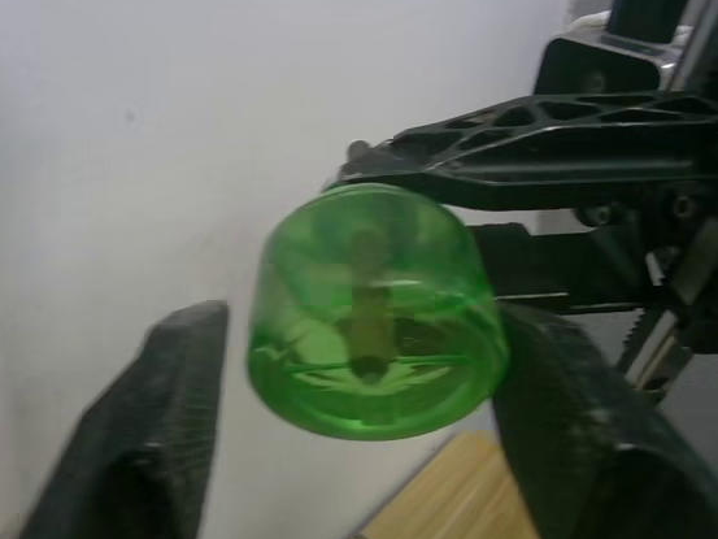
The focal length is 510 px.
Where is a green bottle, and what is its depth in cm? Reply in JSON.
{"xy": [378, 343], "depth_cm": 8.3}
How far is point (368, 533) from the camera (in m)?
0.402
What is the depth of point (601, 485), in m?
0.063
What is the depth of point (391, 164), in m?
0.096
